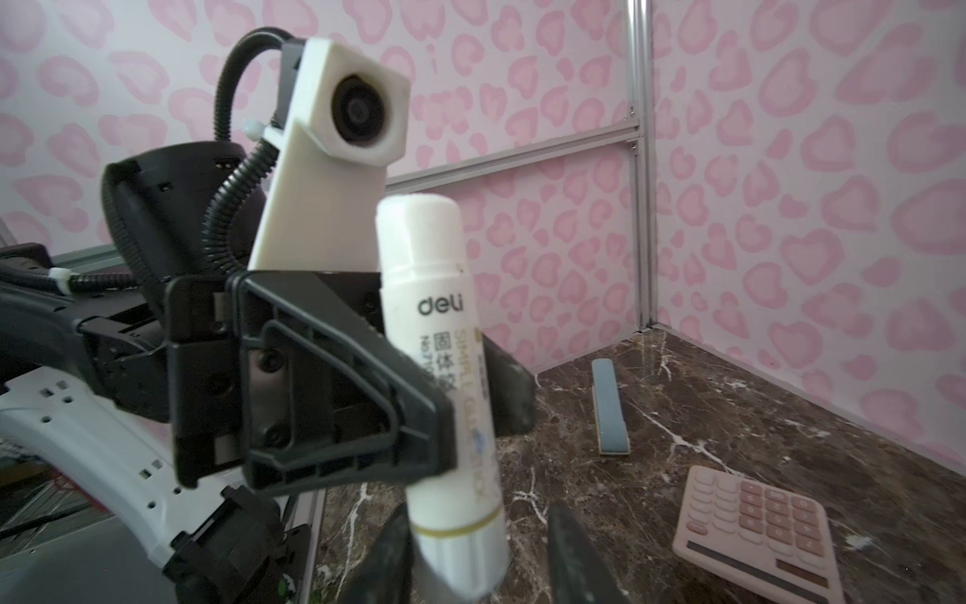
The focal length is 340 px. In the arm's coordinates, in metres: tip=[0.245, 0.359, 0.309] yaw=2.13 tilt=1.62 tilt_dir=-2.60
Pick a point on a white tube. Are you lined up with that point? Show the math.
White tube: at (430, 317)
Where the gripper would land if lowered straight down: (476, 496)
Offset right in the image: about -0.001 m
Offset up in the image: about 0.006 m
Image right, in the arm's axes = (cos(yaw), sin(yaw)) = (cos(2.13), sin(2.13)) = (-0.531, 0.848)
Image up, in the arm's axes = (-sin(yaw), cos(yaw)) = (-0.848, -0.531)
Move = offset right * image right + offset up * image up = -0.001 * (-0.531, 0.848) + 0.006 * (-0.848, -0.531) = (-0.005, -0.004) m
New position = tip + move = (0.245, 0.359) + (-0.005, -0.004) = (0.240, 0.355) m
Length of the move = sqrt((-0.005)^2 + (-0.004)^2) = 0.006 m
Lined up (within 0.02 m)? 0.006 < 0.02, so yes
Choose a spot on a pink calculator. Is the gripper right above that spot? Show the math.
Pink calculator: at (752, 531)
Where the gripper would land if lowered straight down: (476, 496)
Offset right in the image: about 0.215 m
Offset up in the image: about 0.151 m, ignoring height (the point only appears below the landing spot because of the viewpoint)
Image right, in the arm's axes = (cos(yaw), sin(yaw)) = (cos(2.13), sin(2.13)) = (-0.531, 0.848)
Image up, in the arm's axes = (-sin(yaw), cos(yaw)) = (-0.848, -0.531)
Move = offset right * image right + offset up * image up = 0.215 * (-0.531, 0.848) + 0.151 * (-0.848, -0.531) = (-0.242, 0.102) m
New position = tip + move = (0.245, 0.359) + (-0.242, 0.102) = (0.003, 0.461) m
Length of the move = sqrt((-0.242)^2 + 0.102^2) = 0.263 m
Lined up (within 0.02 m)? 0.263 >= 0.02, so no
